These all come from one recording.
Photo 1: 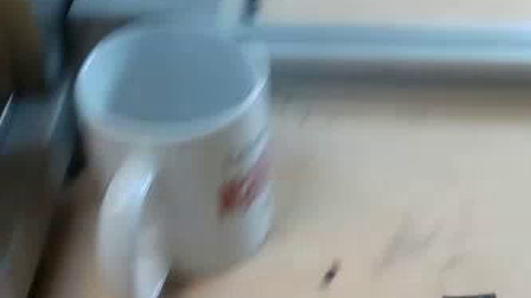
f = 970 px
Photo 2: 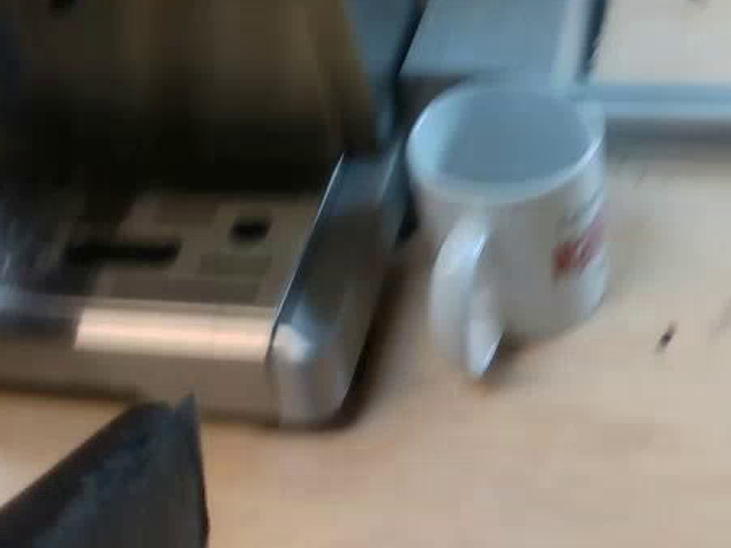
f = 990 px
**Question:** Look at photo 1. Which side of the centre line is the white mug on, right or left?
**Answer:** left

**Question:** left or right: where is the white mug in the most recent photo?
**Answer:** right

